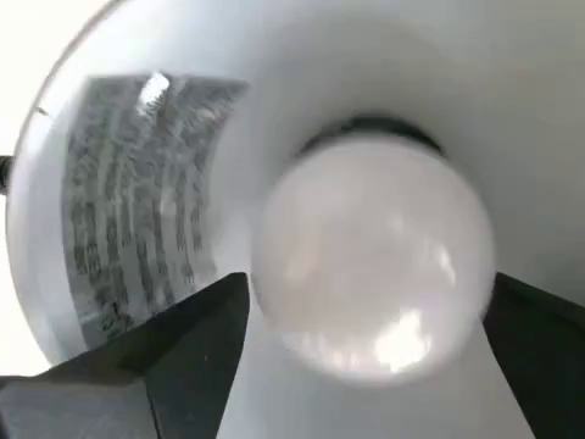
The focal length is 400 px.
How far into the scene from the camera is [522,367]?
81 millimetres

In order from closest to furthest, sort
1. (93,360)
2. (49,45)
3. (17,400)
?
1. (17,400)
2. (93,360)
3. (49,45)

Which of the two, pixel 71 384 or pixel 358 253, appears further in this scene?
pixel 358 253

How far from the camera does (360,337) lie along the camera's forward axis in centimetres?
8.4

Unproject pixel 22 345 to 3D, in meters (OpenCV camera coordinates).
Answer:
(-0.219, 0.103, 0.339)

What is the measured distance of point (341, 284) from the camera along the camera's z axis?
8.5 cm

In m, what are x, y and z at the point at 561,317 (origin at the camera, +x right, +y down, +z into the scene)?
(0.051, 0.019, 0.070)

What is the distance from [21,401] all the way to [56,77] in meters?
0.061

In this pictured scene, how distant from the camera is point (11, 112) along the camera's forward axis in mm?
332

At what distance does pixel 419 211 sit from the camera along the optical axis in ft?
0.268

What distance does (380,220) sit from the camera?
0.083 m

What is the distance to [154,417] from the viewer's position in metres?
0.063

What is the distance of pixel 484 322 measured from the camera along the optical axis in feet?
0.318

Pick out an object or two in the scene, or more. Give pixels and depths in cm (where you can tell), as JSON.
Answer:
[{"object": "grey label", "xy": [139, 206]}, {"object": "lightbulb", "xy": [373, 250], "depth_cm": 8.3}]

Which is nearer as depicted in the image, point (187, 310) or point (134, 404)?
point (134, 404)

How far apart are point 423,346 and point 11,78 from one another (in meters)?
0.379

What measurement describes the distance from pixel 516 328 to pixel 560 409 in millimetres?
18

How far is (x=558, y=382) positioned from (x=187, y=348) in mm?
69
